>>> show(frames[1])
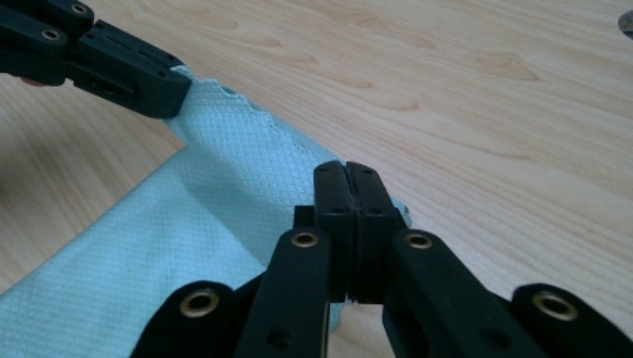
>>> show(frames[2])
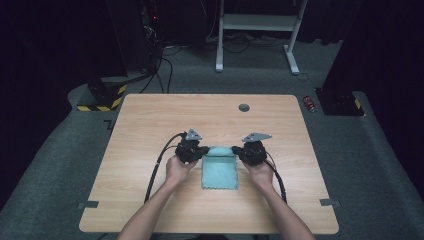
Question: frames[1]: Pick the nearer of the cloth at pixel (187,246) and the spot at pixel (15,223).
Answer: The cloth at pixel (187,246)

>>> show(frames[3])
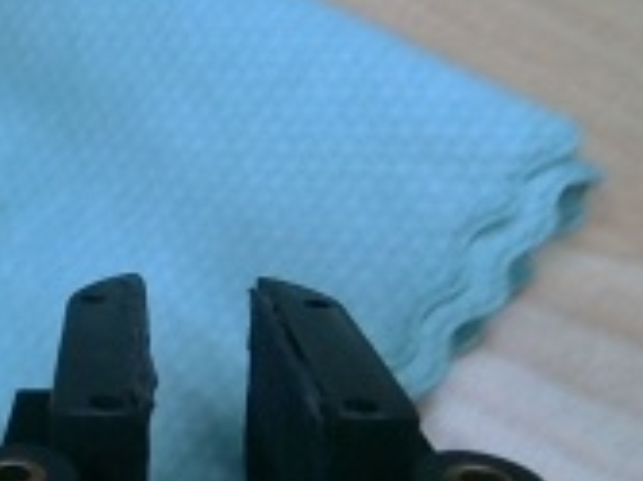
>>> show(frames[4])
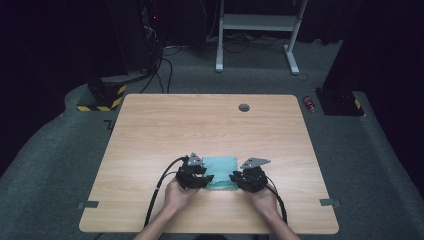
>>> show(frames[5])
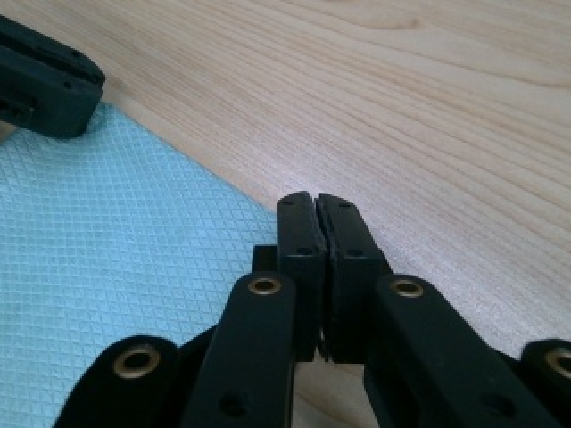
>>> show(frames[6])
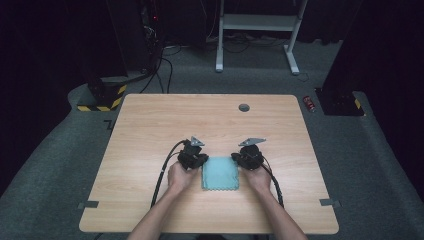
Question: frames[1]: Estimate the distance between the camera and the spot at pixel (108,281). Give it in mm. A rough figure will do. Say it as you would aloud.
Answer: One hundred fifty-one millimetres

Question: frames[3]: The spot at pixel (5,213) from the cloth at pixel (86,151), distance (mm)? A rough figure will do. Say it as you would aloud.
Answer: Twenty millimetres

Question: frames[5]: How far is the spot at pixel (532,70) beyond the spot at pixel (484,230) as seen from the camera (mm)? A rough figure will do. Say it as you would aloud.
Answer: Twenty-six millimetres

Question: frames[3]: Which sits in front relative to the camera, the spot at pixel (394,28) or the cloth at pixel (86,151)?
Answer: The cloth at pixel (86,151)

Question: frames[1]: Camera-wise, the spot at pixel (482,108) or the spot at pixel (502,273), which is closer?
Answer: The spot at pixel (502,273)

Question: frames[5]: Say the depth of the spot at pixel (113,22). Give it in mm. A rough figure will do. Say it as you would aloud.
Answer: One hundred seventy-eight millimetres

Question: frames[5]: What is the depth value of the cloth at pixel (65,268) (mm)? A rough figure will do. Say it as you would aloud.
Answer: One hundred twenty millimetres

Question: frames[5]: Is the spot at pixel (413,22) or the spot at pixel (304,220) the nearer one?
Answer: The spot at pixel (304,220)

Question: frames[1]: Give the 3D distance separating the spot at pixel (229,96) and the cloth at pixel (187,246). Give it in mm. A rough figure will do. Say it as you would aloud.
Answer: Seventy-four millimetres

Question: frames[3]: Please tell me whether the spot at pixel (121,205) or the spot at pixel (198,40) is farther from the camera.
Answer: The spot at pixel (198,40)

